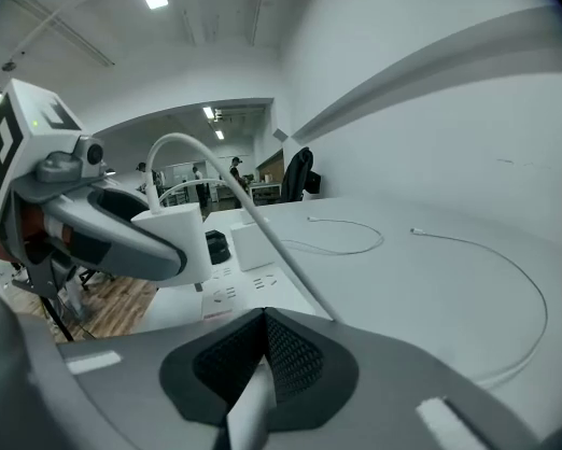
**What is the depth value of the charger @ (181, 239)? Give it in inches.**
4.2 inches

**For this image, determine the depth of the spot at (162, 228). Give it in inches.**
3.9 inches

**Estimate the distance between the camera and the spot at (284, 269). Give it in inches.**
9.8 inches

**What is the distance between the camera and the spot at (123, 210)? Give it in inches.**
4.5 inches

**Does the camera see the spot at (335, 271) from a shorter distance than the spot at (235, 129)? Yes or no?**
yes

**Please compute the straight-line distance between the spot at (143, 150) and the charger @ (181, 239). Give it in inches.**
226.6 inches

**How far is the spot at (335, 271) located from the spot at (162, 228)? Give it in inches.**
8.8 inches

